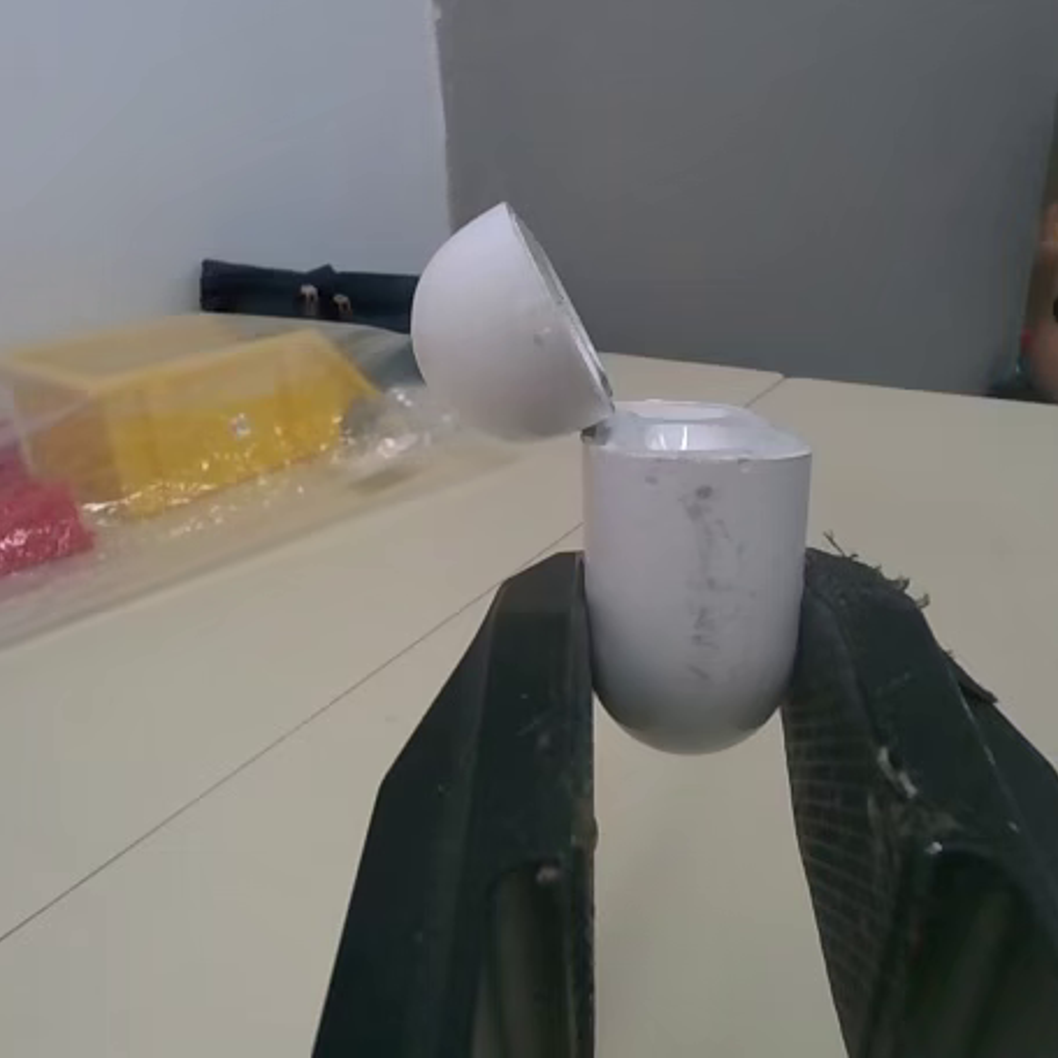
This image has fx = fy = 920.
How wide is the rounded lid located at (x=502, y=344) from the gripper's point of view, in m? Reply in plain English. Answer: Roughly 0.015 meters.
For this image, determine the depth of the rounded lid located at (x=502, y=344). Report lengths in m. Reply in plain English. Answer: Roughly 0.078 meters from the viewpoint.
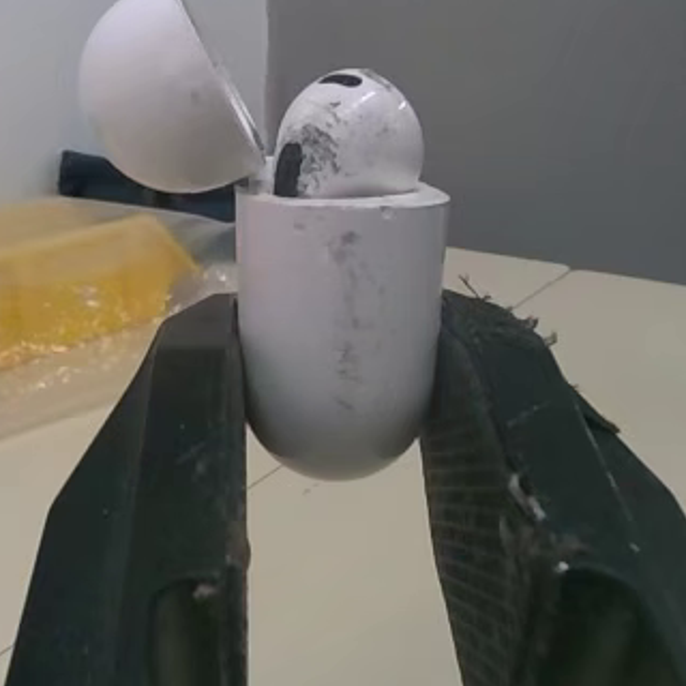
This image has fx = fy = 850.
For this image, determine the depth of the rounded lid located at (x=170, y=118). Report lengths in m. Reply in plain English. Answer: Roughly 0.079 meters from the viewpoint.
